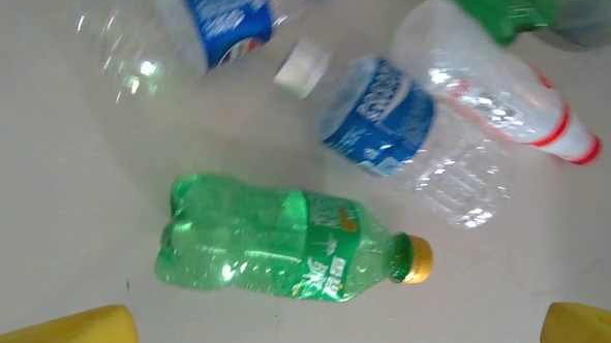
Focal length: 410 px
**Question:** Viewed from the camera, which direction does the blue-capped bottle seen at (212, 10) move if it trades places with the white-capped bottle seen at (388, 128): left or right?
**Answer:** right

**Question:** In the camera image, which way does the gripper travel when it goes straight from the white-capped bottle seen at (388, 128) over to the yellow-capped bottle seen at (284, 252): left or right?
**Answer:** left

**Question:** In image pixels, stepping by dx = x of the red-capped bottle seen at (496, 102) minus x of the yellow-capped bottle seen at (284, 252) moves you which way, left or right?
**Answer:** right

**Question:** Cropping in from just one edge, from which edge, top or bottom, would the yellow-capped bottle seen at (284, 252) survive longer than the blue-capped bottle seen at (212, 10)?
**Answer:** top

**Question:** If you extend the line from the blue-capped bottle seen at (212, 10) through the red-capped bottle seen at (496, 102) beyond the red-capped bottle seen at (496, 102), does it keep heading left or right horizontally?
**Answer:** right

